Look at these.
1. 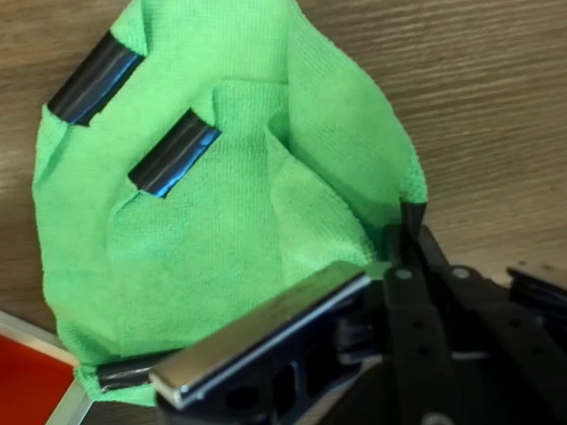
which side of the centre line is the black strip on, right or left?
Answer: Left.
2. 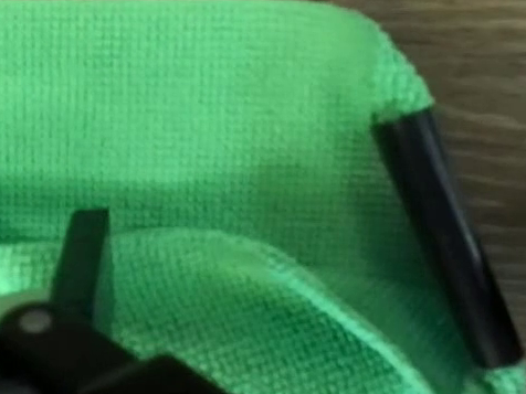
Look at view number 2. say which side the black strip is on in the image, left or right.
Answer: Right.
